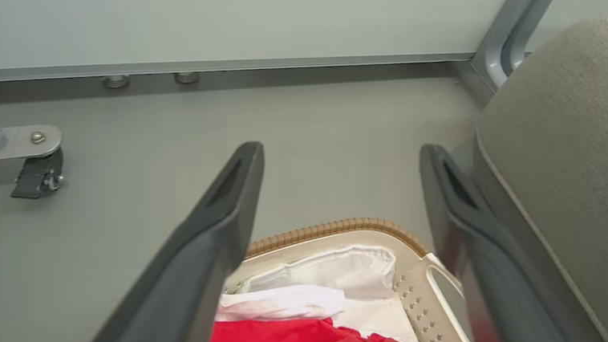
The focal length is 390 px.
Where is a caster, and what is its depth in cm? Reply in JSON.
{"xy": [38, 181], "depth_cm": 43.6}
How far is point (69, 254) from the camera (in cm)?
44.0
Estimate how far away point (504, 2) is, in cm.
70.4
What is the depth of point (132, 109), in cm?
59.6
